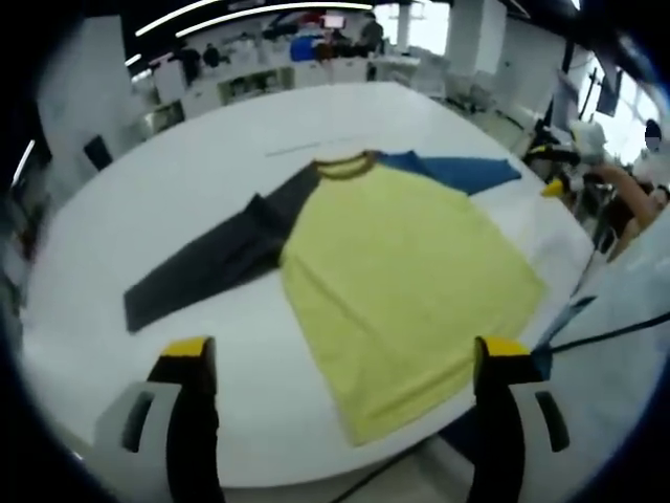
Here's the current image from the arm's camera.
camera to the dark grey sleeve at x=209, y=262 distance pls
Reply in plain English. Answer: By my estimate, the dark grey sleeve at x=209, y=262 is 29 centimeters from the camera.
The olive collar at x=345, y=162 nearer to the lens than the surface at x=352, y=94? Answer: yes
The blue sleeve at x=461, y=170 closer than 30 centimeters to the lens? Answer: no
